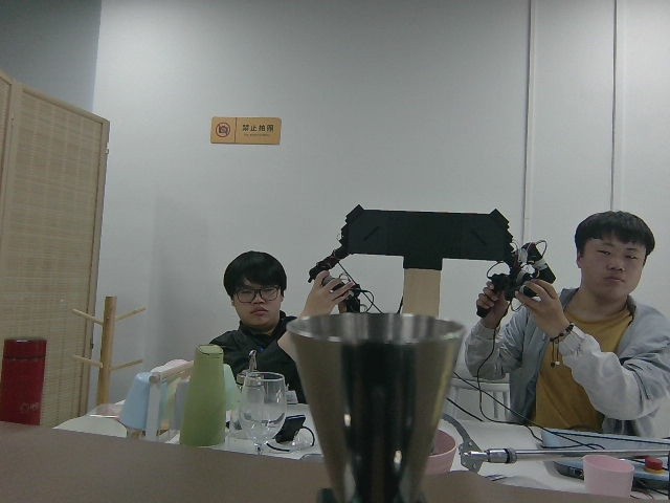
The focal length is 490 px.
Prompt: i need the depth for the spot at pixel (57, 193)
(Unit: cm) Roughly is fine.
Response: 174 cm

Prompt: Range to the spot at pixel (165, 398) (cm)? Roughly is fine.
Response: 87 cm

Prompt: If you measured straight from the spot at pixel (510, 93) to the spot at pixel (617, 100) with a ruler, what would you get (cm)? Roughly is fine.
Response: 52 cm

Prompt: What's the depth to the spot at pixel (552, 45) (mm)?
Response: 2522 mm

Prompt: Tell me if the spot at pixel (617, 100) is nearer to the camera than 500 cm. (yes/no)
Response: yes

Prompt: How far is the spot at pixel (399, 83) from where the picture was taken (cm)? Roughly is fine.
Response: 262 cm

